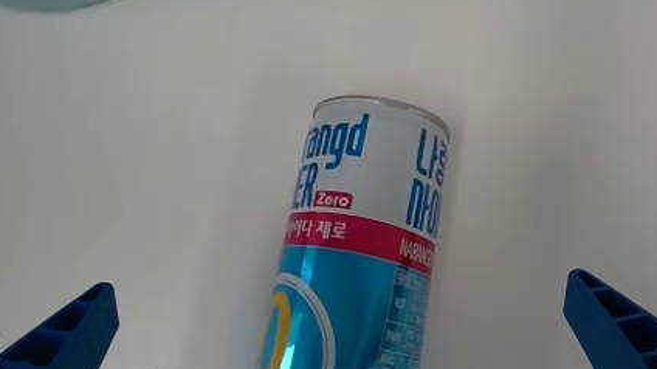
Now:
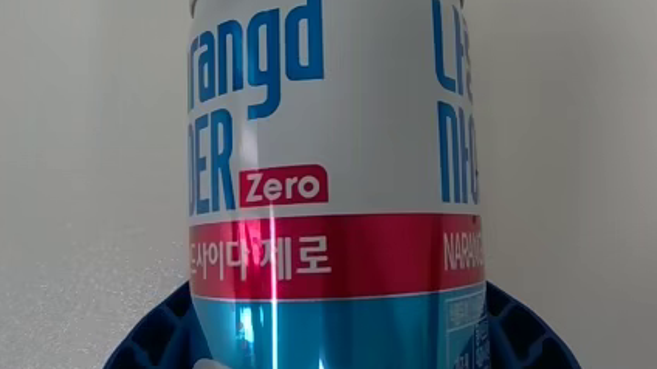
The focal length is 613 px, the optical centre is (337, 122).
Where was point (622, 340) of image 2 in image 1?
[518, 327]
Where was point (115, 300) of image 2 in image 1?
[228, 297]
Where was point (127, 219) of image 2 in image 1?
[236, 252]
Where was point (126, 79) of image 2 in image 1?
[236, 174]
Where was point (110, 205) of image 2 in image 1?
[226, 244]
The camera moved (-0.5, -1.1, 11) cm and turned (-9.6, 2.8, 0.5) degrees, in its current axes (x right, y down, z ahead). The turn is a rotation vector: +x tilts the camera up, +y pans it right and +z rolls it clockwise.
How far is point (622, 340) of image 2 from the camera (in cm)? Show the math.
In image 1: (518, 327)
Lens distortion: small
With the camera's turn undone = (518, 327) rotated by (9.6, -2.8, -0.5) degrees = (481, 215)
Disparity in x = 481 - 622 = -141 px
Pixels from centre = 481 - 337 = 144 px
Depth = (focal length * move right - pixels from centre * move ahead) / disparity = (613 * (-0.5) - 144 * 11) / (-141) = (-306.5 - 1584) / (-141) = -1890.5 / (-141) = 13.4 cm
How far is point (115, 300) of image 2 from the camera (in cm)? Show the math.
In image 1: (228, 297)
Lens distortion: small
With the camera's turn undone = (228, 297) rotated by (9.6, -2.8, -0.5) degrees = (202, 192)
Disparity in y = 192 - 300 = -108 px
Pixels from centre = 192 - 122 = 70 px
Depth = (focal length * move down - pixels from centre * move ahead) / disparity = (613 * (-1.1) - 70 * 11) / (-108) = (-674.3 - 770) / (-108) = -1444.3 / (-108) = 13.4 cm
